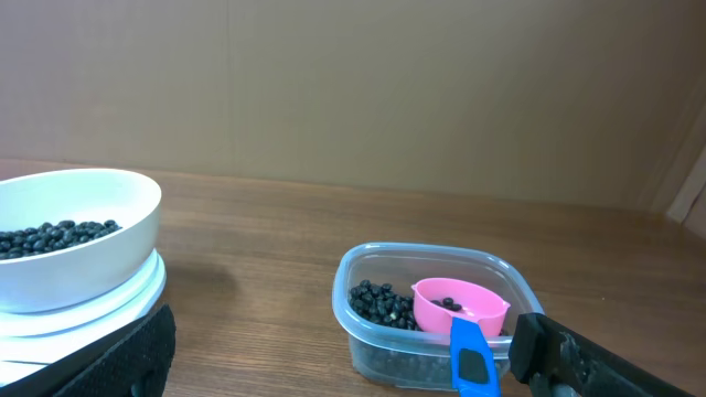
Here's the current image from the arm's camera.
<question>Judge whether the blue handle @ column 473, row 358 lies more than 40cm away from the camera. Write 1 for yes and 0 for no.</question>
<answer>0</answer>
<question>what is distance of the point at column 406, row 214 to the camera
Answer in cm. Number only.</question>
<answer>55.7</answer>
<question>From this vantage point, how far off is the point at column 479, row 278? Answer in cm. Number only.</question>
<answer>33.1</answer>
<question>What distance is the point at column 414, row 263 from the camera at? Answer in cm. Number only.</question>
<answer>33.7</answer>
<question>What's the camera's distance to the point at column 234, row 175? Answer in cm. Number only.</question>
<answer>64.0</answer>
